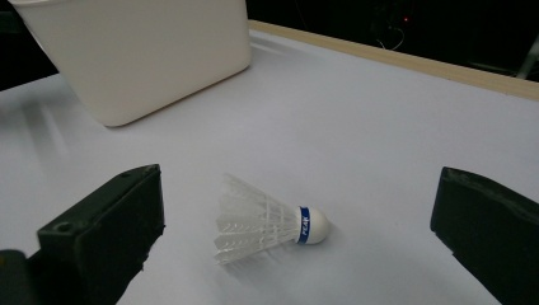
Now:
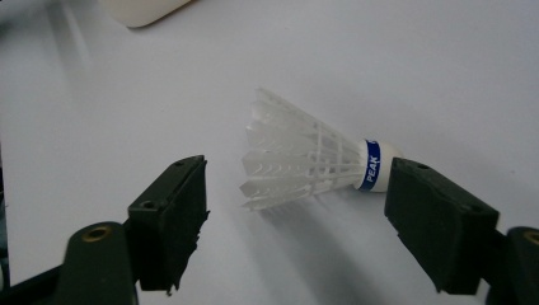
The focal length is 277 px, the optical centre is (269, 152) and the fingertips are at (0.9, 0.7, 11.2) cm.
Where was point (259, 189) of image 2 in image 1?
[228, 242]
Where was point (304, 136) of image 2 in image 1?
[257, 204]
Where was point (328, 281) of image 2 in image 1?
out of view
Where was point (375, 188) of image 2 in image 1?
[309, 240]
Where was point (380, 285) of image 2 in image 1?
out of view
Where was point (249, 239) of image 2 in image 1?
[217, 291]
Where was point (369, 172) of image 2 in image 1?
[303, 228]
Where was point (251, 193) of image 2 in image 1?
[221, 245]
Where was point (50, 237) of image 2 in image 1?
out of view
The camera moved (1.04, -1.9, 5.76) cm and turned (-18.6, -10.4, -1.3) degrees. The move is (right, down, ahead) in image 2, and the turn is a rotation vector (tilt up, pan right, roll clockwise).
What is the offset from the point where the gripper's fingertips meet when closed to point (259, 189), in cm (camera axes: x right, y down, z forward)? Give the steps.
In image 1: (228, 242)
Lens distortion: small
With the camera's turn undone = (228, 242) rotated by (18.6, 10.4, 1.3) degrees = (279, 148)
Parallax in y = 148 - 189 = -41 px
Pixels from centre = 148 - 152 = -4 px
Depth = (focal length * move down - pixels from centre * move ahead) / parallax = (277 * (-1.9) - (-4) * 5.76) / (-41) = (-526.3 - (-23.04)) / (-41) = -503.26 / (-41) = 12.3 cm
Right of the camera = (x - centre x) * depth / focal length = (259 - 269) * 12.3 / 277 = -0.4 cm
Down from the camera = (y - centre y) * depth / focal length = (189 - 152) * 12.3 / 277 = 1.6 cm
Offset = (right, down, depth) - fingertips = (-0.4, 1.6, 12.3) - (0.9, 0.7, 11.2) = (-1.3, 0.9, 1.1) cm
Is that point where the fingertips would close? maybe
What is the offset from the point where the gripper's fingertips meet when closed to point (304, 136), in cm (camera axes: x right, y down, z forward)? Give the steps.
In image 1: (257, 204)
Lens distortion: small
With the camera's turn undone = (257, 204) rotated by (18.6, 10.4, 1.3) degrees = (308, 113)
Parallax in y = 113 - 136 = -23 px
Pixels from centre = 113 - 152 = -39 px
Depth = (focal length * move down - pixels from centre * move ahead) / parallax = (277 * (-1.9) - (-39) * 5.76) / (-23) = (-526.3 - (-224.64)) / (-23) = -301.66 / (-23) = 13.1 cm
Right of the camera = (x - centre x) * depth / focal length = (304 - 269) * 13.1 / 277 = 1.7 cm
Down from the camera = (y - centre y) * depth / focal length = (136 - 152) * 13.1 / 277 = -0.8 cm
Offset = (right, down, depth) - fingertips = (1.7, -0.8, 13.1) - (0.9, 0.7, 11.2) = (0.8, -1.5, 1.9) cm
Is that point where the fingertips would close? no
